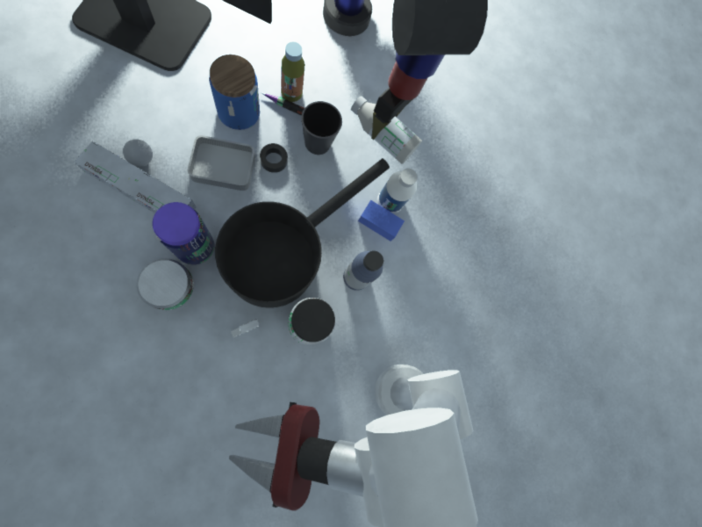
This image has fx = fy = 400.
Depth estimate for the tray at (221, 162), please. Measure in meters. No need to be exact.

~0.76 m

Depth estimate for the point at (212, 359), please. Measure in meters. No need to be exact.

~0.69 m

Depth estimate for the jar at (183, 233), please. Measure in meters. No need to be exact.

~0.59 m

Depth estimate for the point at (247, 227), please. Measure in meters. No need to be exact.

~0.74 m

